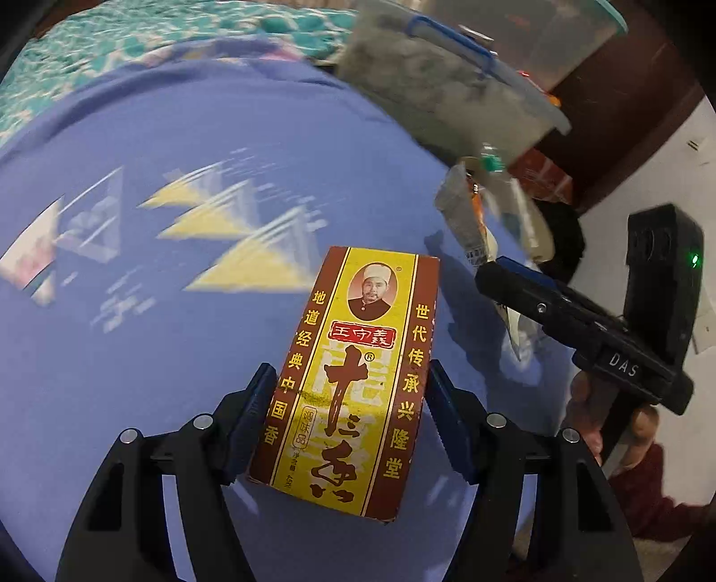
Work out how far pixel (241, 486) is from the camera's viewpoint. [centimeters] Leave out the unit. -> 10.0
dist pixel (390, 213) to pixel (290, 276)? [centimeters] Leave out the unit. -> 10.3
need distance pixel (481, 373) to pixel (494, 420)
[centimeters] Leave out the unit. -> 11.7
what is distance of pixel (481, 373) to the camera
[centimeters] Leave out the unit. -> 17.7
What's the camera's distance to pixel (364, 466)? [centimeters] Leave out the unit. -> 8.3
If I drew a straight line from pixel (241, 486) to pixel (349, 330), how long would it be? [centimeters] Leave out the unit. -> 9.1
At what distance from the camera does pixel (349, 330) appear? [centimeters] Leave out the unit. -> 11.3
